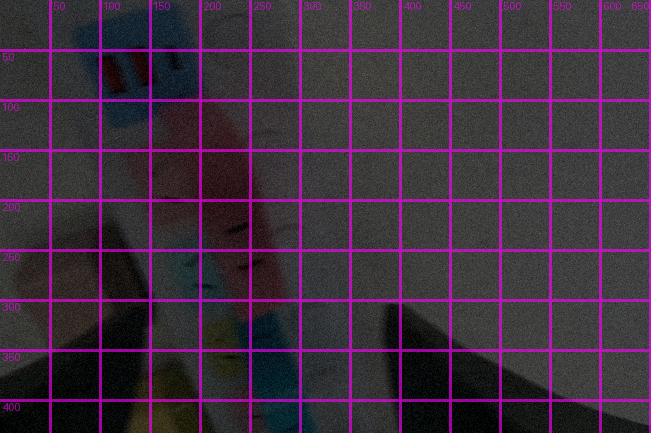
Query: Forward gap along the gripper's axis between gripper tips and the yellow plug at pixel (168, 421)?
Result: 18 mm.
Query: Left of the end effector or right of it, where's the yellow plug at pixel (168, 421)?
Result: Left.
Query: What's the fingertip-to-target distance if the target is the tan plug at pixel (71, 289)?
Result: 97 mm.
